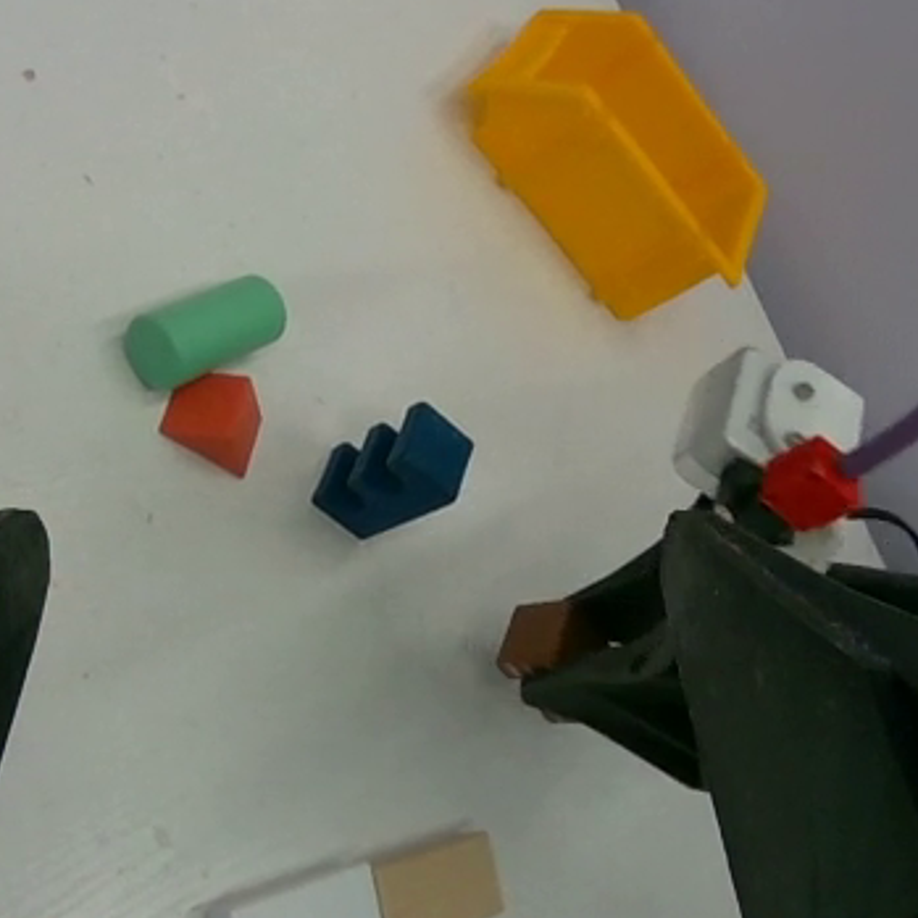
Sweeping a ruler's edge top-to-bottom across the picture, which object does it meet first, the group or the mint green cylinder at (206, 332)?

the mint green cylinder

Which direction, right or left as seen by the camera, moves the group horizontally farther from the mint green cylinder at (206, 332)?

right

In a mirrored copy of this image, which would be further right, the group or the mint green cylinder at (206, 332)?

the mint green cylinder

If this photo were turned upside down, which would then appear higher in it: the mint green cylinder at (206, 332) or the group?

the group

